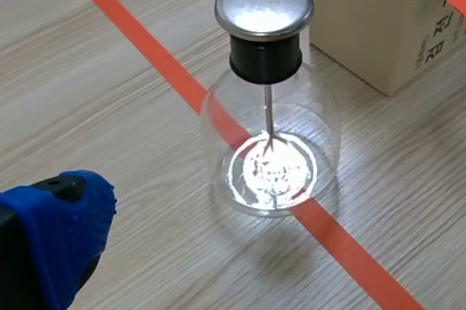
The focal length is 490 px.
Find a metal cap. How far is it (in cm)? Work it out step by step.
Pixel: (264, 6)
Edges: (215, 8), (312, 8)
Apparent size = 312 - 215 = 97 px
Real size ≈ 4.7 cm
Depth = focal length * real size / apparent size = 490 * 4.7 / 97 = 23.7 cm
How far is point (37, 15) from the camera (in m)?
0.485
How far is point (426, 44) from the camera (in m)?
0.378
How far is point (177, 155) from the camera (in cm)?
38.1
